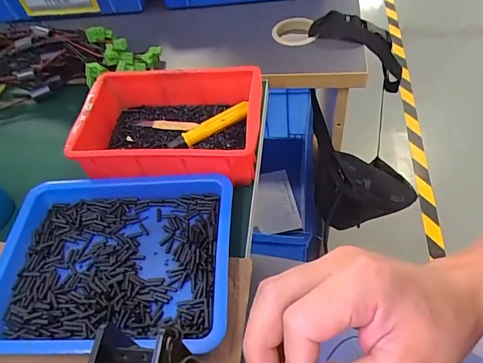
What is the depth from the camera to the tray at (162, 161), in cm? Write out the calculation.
Edge pixels: (75, 121), (260, 129)
Actual span across the line of sight ≈ 21.0 cm
Apparent span = √((260 − 75)² + (129 − 121)²) = 185 px
Focal length ≈ 390 px
Distance = focal length × actual span ÷ apparent span = 390 × 21.0 ÷ 185 = 44.3 cm
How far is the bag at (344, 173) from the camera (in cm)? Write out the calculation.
Edge pixels: (331, 10), (359, 226)
Actual span across the line of sight ≈ 36.5 cm
Apparent span = √((359 − 331)² + (226 − 10)²) = 218 px
Distance = focal length × actual span ÷ apparent span = 390 × 36.5 ÷ 218 = 65.3 cm
